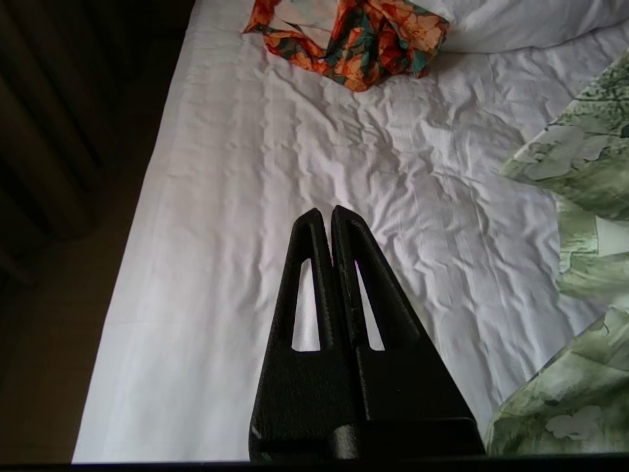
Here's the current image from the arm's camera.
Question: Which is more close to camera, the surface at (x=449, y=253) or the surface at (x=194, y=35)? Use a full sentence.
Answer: For the surface at (x=449, y=253) versus the surface at (x=194, y=35), closer to the camera is the surface at (x=449, y=253).

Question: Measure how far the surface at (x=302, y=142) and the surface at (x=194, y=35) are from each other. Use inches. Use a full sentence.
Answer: The surface at (x=302, y=142) and the surface at (x=194, y=35) are 18.5 inches apart.

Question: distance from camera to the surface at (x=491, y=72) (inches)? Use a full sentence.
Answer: The distance between the lens and the surface at (x=491, y=72) is 37.0 inches.

